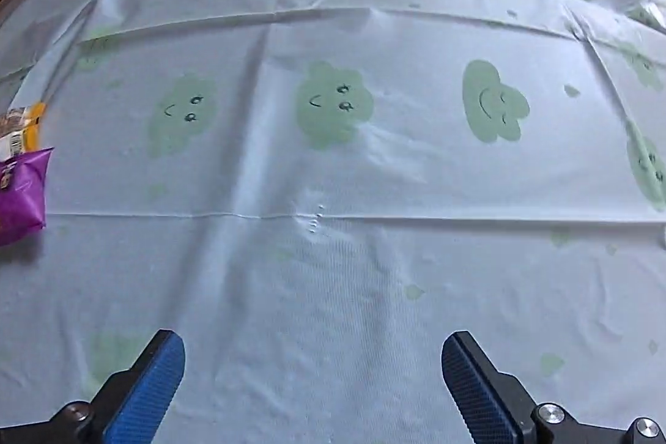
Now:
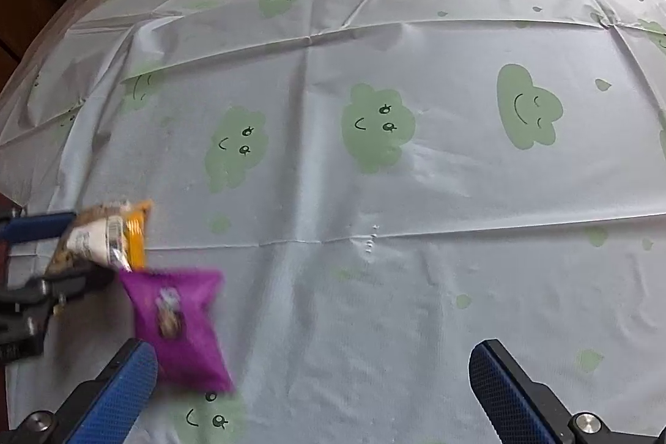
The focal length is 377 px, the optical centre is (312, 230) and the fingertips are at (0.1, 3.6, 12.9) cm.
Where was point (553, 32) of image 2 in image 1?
[526, 36]
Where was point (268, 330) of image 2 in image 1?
[196, 308]
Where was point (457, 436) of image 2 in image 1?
[403, 441]
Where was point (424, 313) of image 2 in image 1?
[370, 302]
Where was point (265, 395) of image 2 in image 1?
[189, 381]
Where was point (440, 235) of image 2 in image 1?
[392, 220]
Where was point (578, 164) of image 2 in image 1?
[543, 164]
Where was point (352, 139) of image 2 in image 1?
[305, 115]
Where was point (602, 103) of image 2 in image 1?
[571, 108]
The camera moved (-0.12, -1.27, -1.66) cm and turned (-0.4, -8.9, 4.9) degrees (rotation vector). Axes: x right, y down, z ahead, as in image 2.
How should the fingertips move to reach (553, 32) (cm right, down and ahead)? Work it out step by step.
Same point in image 1: (526, 36)
Lens distortion: significant, but it mostly cancels in the depth
Corrected for the turn = (526, 36) rotated by (0.4, 8.9, -4.9) degrees = (592, -11)
Parallax in y = -11 - 32 = -43 px
Pixels from centre = -11 - 230 = -241 px
Depth = (focal length * move down - pixels from centre * move ahead) / parallax = (377 * (-1.27) - (-241) * (-1.66)) / (-43) = (-478.79 - 400.06) / (-43) = -878.85 / (-43) = 20.4 cm
Right of the camera ≈ 17.6 cm
Down from the camera ≈ -14.5 cm
Offset = (right, down, depth) - fingertips = (17.6, -14.5, 20.4) - (0.1, 3.6, 12.9) = (17.5, -18.1, 7.5) cm
Would the fingertips close on that exact spot? no
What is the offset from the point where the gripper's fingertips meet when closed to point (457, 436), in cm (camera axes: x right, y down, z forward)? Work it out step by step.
Same point in image 1: (403, 441)
Lens distortion: too large to triangulate
Depth by eye ≈ 14.0 cm
Right of the camera ≈ 6.4 cm
Down from the camera ≈ 9.1 cm
Offset = (right, down, depth) - fingertips = (6.4, 9.1, 14.0) - (0.1, 3.6, 12.9) = (6.3, 5.5, 1.1) cm
Would the fingertips close on that exact spot? no
